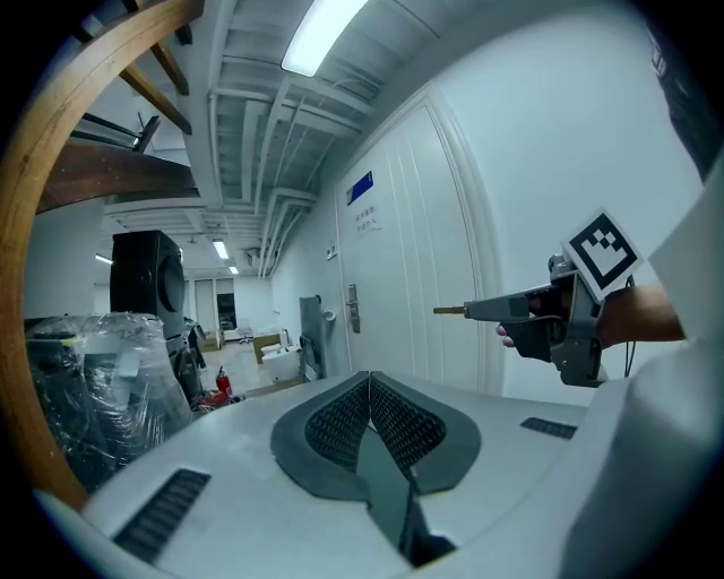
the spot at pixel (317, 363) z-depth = 1.36 meters
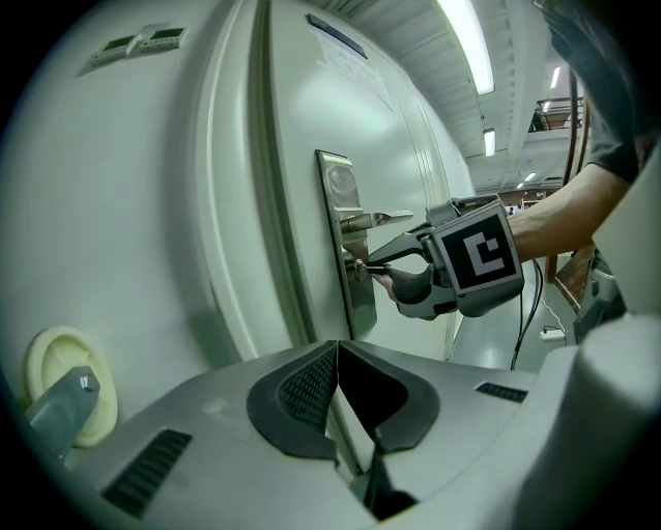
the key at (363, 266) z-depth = 0.26 meters
